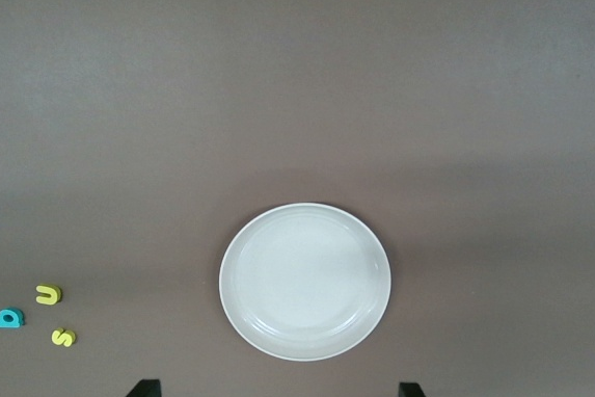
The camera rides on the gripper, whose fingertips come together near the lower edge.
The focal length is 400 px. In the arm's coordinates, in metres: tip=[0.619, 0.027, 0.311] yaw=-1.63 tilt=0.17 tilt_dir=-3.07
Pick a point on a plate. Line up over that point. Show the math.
Plate: pixel (305, 269)
Where the gripper would land: (291, 221)
Gap right in the picture ≈ 0.016 m
Gap up in the picture ≈ -0.059 m
Picture right, in the arm's axes = (cos(yaw), sin(yaw)) = (cos(-1.63), sin(-1.63)) = (-0.059, -0.998)
Picture up, in the arm's axes = (-sin(yaw), cos(yaw)) = (0.998, -0.059)
Move = gap right * picture right + gap up * picture up = 0.016 * (-0.059, -0.998) + (-0.059) * (0.998, -0.059) = (-0.060, -0.012) m
Goal = tip + move = (0.619, 0.027) + (-0.060, -0.012) = (0.559, 0.015) m
Length of the move = sqrt((-0.060)^2 + (-0.012)^2) = 0.061 m
Lined up already (within 0.02 m)? 0.061 >= 0.02, so no
